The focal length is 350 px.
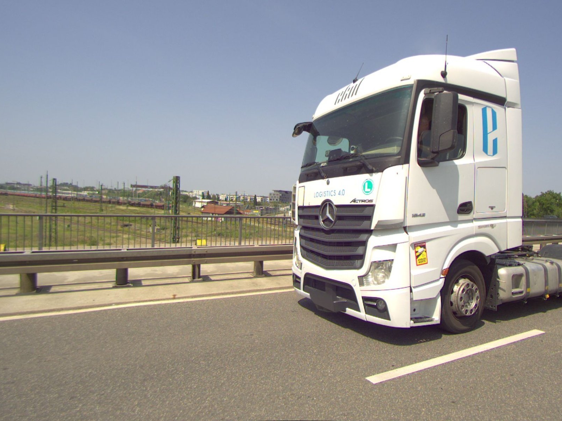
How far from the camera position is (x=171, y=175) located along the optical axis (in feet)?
85.3

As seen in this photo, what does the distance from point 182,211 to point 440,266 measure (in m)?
7.01

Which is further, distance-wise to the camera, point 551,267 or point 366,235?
point 551,267

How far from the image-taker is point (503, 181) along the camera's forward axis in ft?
15.4

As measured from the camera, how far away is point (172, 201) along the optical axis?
26007 millimetres

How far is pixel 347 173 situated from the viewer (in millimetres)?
5301

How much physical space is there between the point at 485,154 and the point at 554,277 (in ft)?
8.70

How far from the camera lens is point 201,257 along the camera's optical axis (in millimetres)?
6657

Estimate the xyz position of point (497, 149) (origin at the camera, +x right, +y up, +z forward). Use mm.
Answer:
(2999, 802, 4630)

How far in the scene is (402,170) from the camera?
437 centimetres

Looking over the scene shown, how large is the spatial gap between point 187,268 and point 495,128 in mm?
6035

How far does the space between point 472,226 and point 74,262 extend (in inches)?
237

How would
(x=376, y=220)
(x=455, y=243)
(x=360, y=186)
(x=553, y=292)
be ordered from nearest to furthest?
1. (x=455, y=243)
2. (x=376, y=220)
3. (x=360, y=186)
4. (x=553, y=292)

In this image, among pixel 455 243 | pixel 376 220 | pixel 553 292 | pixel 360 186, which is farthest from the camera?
pixel 553 292

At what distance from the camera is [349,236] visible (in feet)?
17.6

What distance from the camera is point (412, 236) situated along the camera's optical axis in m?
4.27

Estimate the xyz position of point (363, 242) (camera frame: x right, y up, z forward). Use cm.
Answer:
(121, -45, 501)

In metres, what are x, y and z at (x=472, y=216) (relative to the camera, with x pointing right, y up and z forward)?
(2.49, -0.07, 4.36)

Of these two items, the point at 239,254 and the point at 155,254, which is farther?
the point at 239,254

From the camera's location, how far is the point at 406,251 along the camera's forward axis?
4.32 metres

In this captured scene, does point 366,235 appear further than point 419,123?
No

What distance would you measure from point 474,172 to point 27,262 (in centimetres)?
663

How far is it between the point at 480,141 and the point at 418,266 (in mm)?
1651
